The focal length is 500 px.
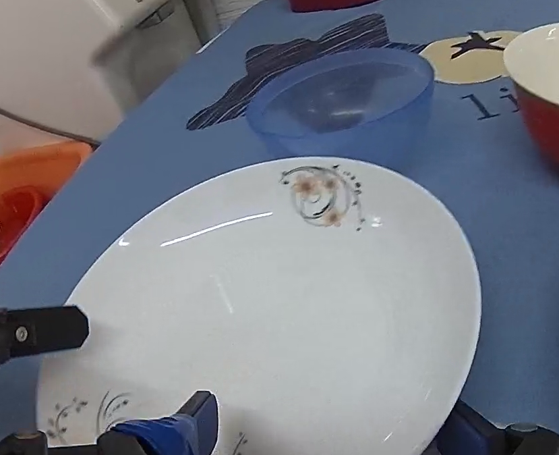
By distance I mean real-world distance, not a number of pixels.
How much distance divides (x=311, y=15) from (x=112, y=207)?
1.066 ft

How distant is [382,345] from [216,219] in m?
0.09

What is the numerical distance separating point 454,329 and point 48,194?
72.2cm

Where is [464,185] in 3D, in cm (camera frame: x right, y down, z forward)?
(9.2, -2.2, 24.1)

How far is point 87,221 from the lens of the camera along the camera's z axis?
34.1cm

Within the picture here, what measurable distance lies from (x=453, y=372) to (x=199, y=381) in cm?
8.9

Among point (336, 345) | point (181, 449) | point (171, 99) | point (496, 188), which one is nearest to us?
point (181, 449)

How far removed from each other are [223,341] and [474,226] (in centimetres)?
12.3

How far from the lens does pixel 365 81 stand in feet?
0.98

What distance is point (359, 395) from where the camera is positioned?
0.480 feet

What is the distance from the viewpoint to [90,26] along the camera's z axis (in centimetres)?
51.8

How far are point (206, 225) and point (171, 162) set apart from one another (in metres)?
0.17

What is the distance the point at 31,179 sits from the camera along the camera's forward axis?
72.2cm

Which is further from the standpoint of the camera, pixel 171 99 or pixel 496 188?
pixel 171 99

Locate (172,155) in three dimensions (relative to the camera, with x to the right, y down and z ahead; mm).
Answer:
(-80, -54, 370)

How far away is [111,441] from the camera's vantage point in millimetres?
87

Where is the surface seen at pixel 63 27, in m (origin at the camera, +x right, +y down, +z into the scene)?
(-0.259, -0.241, 0.528)

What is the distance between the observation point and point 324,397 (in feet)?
0.50

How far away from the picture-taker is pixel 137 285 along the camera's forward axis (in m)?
0.19

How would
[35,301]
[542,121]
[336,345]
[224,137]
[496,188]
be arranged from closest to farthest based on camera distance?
[336,345]
[542,121]
[496,188]
[35,301]
[224,137]

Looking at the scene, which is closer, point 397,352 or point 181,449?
point 181,449

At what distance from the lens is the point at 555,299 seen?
175 mm

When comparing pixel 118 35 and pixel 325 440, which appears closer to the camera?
pixel 325 440
